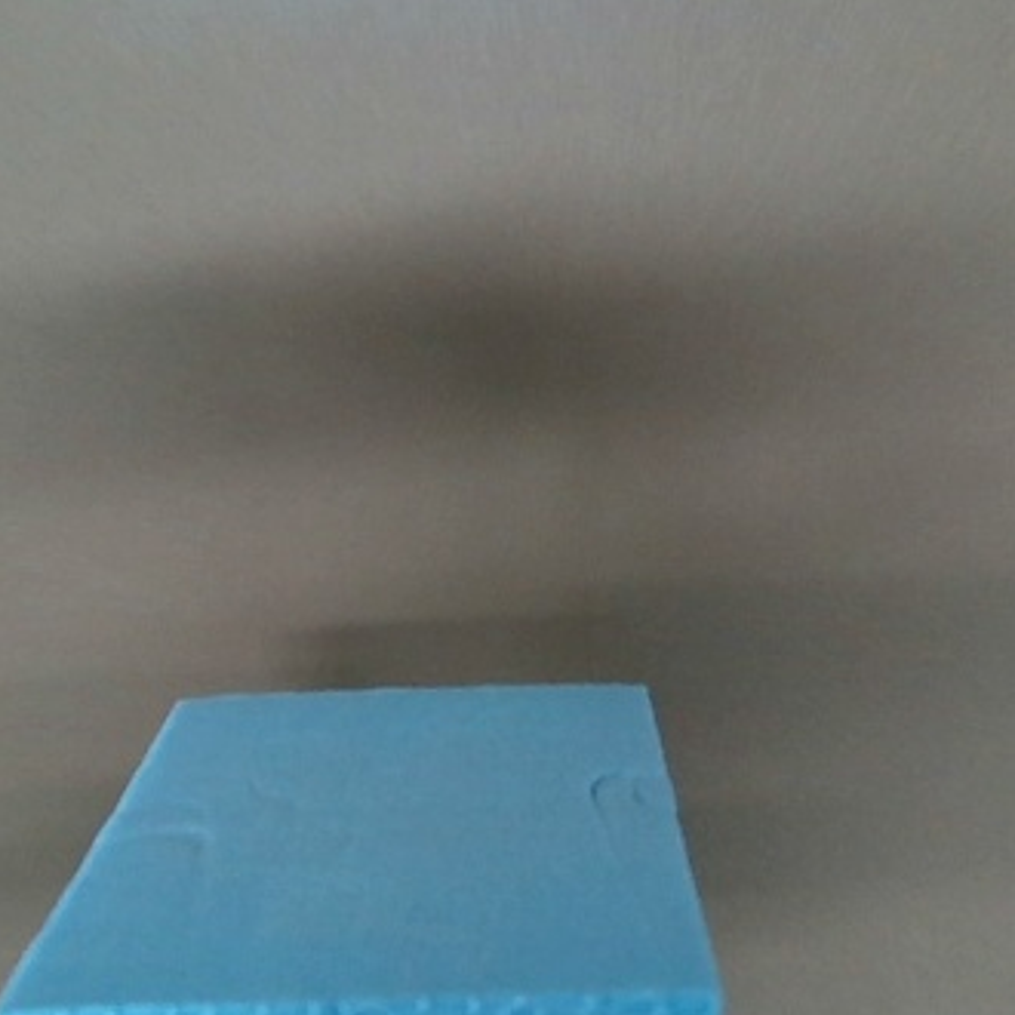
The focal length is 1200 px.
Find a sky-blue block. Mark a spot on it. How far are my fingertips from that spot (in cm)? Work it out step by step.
Where the fingertips would meet: pixel (420, 996), depth: about 16.4 cm
Sky-blue block: pixel (373, 930), depth: about 10.4 cm
Ahead = object depth - fingertip depth = 10.4 - 16.4 = -6.0 cm
Right of the fingertips: about 0.0 cm
Down from the fingertips: about -2.9 cm
Total distance = sqrt(ahead^2 + right^2 + down^2) = sqrt((-6.0)^2 + 0.0^2 + (-2.9)^2) = 6.7 cm
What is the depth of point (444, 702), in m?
0.145
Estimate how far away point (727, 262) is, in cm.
17.2
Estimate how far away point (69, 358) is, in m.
0.177
